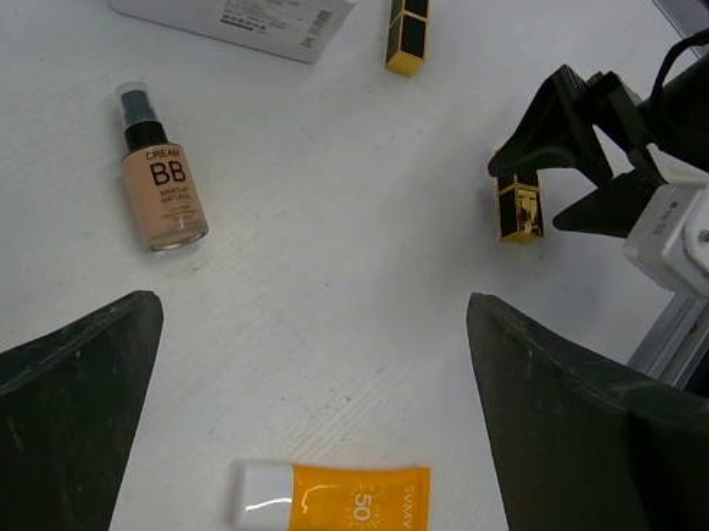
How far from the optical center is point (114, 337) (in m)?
0.12

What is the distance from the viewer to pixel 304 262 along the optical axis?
35.8cm

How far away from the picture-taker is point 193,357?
12.48 inches

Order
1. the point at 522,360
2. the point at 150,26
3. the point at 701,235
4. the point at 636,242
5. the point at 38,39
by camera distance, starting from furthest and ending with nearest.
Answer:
the point at 150,26
the point at 38,39
the point at 636,242
the point at 701,235
the point at 522,360

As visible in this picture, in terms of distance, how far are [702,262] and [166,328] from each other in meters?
0.27

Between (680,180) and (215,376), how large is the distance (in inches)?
10.41

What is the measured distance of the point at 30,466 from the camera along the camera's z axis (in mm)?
88

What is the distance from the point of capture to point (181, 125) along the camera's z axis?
34.6cm

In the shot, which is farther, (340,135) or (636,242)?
(340,135)

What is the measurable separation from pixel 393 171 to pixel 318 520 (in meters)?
0.23

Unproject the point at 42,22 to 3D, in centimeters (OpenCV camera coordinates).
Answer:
(-18.9, -14.7, 32.6)

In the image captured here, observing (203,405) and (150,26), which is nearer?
(203,405)

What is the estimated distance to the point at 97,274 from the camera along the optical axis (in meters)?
0.31

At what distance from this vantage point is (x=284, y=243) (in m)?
0.35

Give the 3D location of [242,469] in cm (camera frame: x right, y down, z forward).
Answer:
(-6.1, 11.0, 30.7)

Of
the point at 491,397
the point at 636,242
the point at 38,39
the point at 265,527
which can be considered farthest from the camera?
the point at 38,39

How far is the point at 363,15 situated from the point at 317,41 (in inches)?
3.07

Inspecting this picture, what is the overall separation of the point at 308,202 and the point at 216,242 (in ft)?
0.22

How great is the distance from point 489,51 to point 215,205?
27.4 cm

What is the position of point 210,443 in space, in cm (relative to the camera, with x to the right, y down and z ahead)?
(-7.9, 9.8, 31.0)

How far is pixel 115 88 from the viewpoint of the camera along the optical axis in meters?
0.34

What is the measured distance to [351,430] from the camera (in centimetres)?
34.4
